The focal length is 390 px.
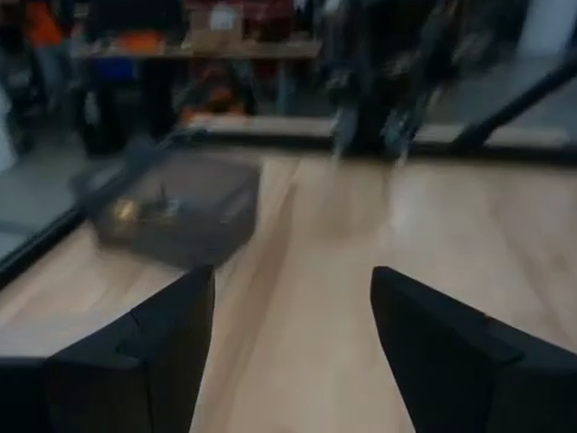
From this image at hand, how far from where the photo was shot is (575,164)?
2.036ft

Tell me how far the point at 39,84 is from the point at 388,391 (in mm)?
4049

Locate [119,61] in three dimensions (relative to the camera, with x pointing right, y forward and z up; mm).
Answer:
(-1337, 3000, 1222)

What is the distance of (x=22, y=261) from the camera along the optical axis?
38.8 cm

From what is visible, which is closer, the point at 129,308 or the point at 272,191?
the point at 129,308

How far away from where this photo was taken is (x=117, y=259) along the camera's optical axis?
1.339 ft

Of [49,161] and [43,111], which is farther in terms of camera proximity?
[43,111]

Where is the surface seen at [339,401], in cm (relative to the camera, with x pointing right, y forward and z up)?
(3.5, 27.0, -12.8)

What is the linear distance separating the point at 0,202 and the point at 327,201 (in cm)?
259.3

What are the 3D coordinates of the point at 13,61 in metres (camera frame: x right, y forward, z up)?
(-2.341, 3.162, 1.318)

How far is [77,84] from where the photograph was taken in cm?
294.5

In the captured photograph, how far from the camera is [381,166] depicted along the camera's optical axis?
0.63 metres

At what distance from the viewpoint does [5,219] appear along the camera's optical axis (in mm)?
2138

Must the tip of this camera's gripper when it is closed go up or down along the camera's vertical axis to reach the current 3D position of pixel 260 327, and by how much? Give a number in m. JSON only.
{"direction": "down", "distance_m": 0.074}

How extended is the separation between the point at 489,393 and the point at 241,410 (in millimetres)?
233

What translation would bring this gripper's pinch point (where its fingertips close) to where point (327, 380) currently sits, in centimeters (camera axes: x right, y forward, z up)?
(2.5, 17.5, -10.0)

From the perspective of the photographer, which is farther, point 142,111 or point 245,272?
point 142,111

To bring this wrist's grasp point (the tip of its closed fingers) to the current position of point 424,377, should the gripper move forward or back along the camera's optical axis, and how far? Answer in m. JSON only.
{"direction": "back", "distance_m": 0.029}

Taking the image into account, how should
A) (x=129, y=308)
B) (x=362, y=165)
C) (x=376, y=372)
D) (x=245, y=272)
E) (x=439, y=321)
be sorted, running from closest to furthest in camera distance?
(x=439, y=321) < (x=376, y=372) < (x=129, y=308) < (x=245, y=272) < (x=362, y=165)

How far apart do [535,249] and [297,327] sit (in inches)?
11.20

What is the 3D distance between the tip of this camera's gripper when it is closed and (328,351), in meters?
0.22

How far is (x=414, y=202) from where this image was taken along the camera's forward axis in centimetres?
52.4

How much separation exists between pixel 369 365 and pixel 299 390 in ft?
0.19

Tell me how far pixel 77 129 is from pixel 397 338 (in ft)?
11.29

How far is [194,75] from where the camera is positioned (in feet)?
10.40

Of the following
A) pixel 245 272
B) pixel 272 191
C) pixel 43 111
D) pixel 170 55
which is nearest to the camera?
pixel 245 272

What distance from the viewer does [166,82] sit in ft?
10.34
